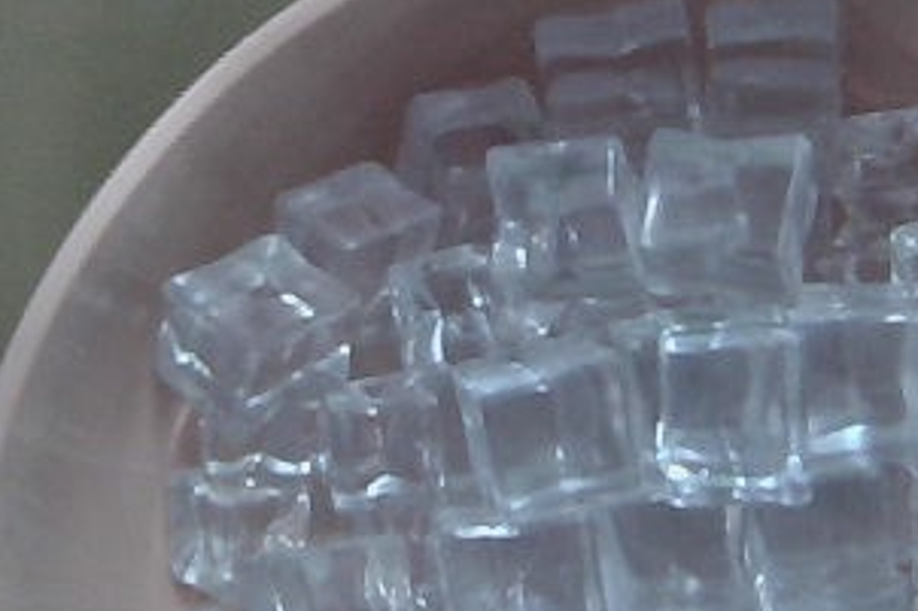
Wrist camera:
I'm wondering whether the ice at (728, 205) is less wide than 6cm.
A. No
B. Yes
B. Yes
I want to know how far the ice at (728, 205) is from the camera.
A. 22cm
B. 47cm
A. 22cm
